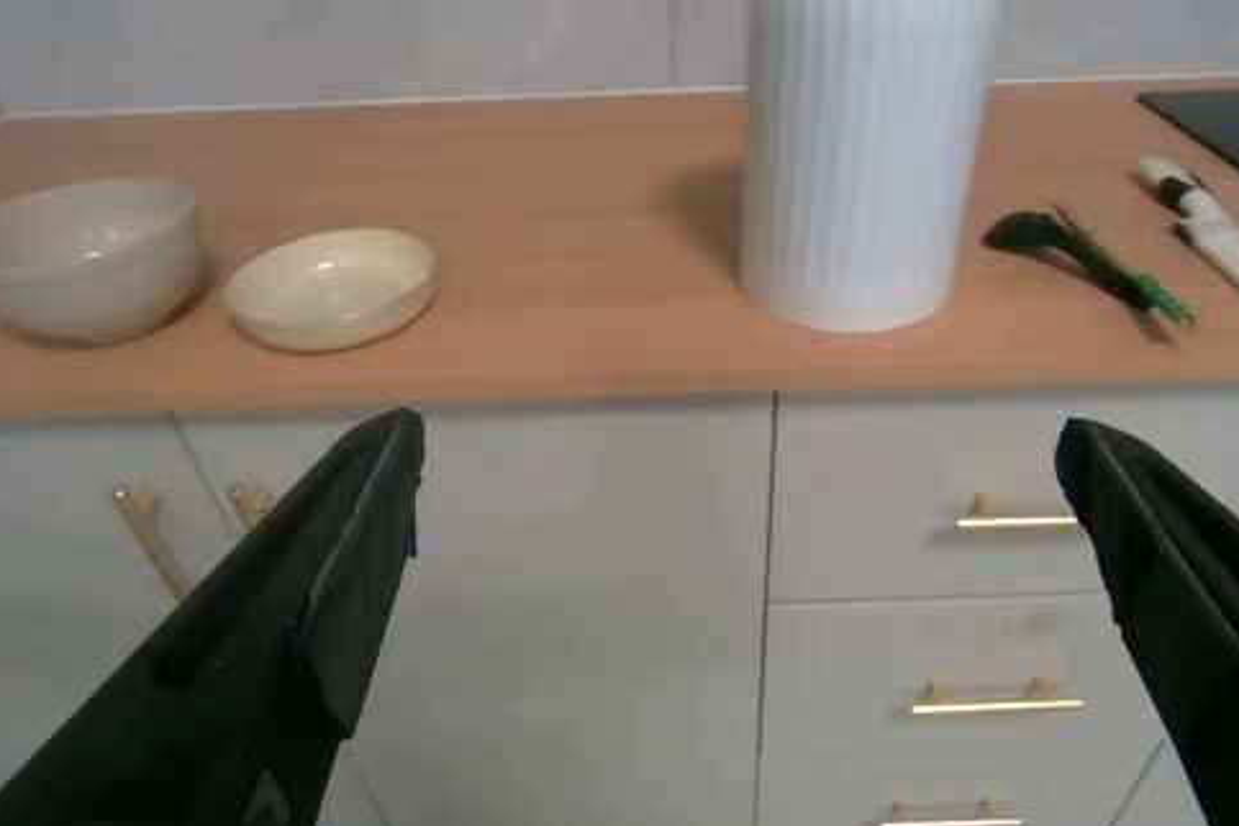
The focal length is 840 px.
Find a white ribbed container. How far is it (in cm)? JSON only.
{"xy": [868, 65], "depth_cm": 38.2}
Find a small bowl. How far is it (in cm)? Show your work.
Position in the image: (332, 291)
Edge pixels: (232, 311), (433, 271)
Span in the image = sqrt((433 - 232)^2 + (311 - 271)^2) = 205 px
Physical span: about 11.6 cm
Depth = focal length * physical span / span in the image = 840 * 11.6 / 205 = 47.5 cm
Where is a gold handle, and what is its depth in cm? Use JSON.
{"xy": [137, 501], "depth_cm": 51.4}
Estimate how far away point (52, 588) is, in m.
0.57
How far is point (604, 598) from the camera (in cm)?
58.7
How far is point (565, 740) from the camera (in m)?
0.71
